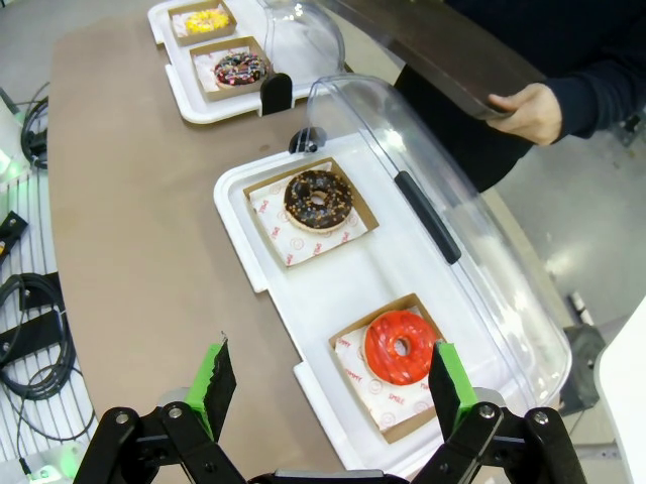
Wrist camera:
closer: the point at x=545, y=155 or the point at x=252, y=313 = point at x=252, y=313
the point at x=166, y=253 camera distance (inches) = 18.0
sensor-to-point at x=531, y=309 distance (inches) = 12.0
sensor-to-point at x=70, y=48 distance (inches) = 23.8
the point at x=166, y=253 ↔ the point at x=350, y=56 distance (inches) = 80.0
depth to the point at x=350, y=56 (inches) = 80.6
